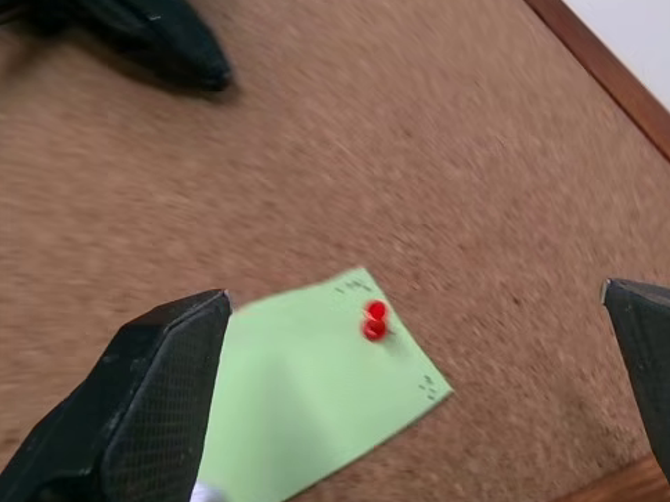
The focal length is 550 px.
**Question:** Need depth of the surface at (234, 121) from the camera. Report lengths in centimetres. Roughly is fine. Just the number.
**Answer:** 21

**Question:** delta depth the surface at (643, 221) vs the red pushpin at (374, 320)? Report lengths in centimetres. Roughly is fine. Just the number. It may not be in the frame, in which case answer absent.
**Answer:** 3

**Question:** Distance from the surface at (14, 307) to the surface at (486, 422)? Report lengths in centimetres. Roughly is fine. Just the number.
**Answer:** 14

